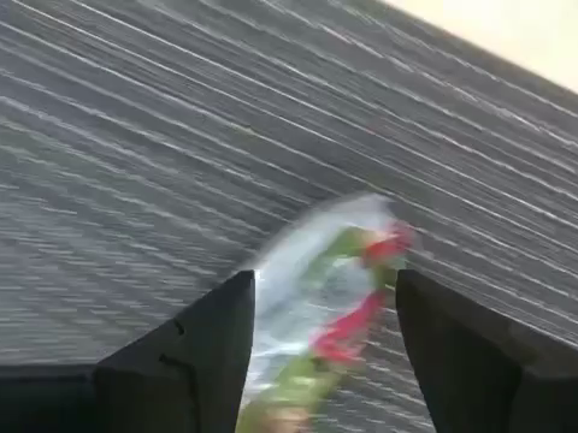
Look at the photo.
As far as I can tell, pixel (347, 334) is 12.9 centimetres from the camera.
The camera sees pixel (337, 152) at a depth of 12.2 centimetres.
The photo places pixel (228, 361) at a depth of 7.6 centimetres.
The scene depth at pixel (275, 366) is 13.1 centimetres.
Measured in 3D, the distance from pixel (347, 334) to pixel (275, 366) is 2.6 centimetres.
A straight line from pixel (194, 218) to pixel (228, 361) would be 6.4 centimetres long.
